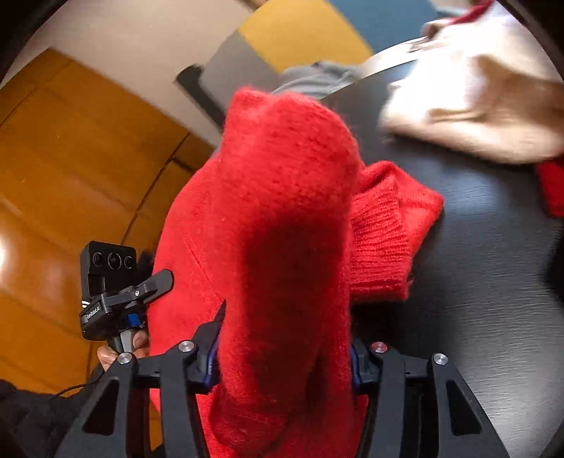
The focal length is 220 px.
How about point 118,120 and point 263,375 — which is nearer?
point 263,375

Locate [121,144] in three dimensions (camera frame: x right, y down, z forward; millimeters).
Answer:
(-996, -637, 970)

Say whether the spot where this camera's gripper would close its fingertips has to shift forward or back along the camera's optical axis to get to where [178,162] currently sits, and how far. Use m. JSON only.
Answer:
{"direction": "forward", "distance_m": 1.111}

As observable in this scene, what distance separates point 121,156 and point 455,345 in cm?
151.4

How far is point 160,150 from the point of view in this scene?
116.5 centimetres

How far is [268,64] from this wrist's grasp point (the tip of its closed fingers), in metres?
0.961

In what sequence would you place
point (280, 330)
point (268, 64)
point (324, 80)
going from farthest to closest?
1. point (268, 64)
2. point (324, 80)
3. point (280, 330)

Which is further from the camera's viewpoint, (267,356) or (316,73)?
(316,73)

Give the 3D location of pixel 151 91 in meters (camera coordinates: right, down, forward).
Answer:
(-0.905, -1.090, 1.016)

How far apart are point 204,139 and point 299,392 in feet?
5.663

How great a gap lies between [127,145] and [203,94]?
1.914ft

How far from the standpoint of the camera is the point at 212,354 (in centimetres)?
7.2

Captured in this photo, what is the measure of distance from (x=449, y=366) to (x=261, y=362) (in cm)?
7.0

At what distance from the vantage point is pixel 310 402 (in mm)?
71

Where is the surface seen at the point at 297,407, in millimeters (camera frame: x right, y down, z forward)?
(7, 68, 73)

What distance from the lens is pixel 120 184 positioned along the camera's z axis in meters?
0.968

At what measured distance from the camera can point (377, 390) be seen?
0.171 feet

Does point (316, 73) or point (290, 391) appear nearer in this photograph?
point (290, 391)

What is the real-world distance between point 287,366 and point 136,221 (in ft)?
4.170

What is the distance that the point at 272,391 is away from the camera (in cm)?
6.7

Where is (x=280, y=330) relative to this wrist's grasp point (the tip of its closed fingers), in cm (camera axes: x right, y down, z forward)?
(-0.1, -1.2, -6.9)

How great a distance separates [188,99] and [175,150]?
1.229ft

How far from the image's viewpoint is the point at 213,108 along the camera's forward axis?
98.0 cm

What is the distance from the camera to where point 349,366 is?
7.0 cm

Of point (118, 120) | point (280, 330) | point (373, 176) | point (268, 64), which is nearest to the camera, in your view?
point (280, 330)

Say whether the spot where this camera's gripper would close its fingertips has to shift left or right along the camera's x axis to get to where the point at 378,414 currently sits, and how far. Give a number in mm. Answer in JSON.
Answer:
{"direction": "right", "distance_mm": 26}

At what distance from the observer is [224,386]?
6.9 cm
